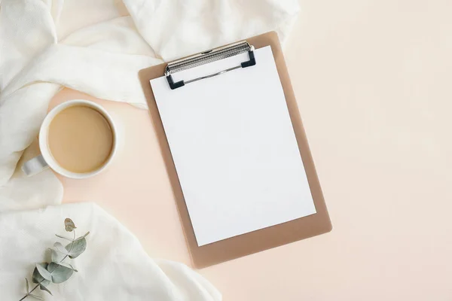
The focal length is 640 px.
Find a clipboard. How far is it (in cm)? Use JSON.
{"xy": [258, 235], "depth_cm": 76.8}
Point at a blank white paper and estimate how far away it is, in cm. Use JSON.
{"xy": [233, 148], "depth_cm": 76.2}
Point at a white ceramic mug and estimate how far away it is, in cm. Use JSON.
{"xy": [46, 151], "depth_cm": 72.7}
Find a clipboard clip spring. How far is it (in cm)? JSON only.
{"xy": [208, 59], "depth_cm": 75.5}
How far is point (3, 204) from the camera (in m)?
0.755
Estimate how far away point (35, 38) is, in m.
0.753
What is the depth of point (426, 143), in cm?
77.5
